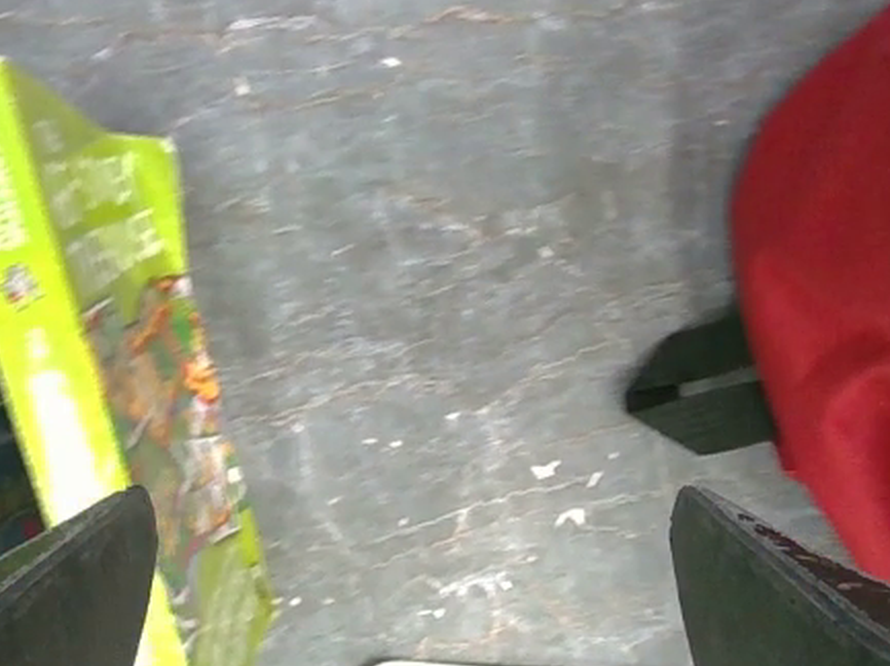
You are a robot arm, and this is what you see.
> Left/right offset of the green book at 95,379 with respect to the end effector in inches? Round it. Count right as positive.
-3
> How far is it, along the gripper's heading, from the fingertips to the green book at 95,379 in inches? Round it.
3
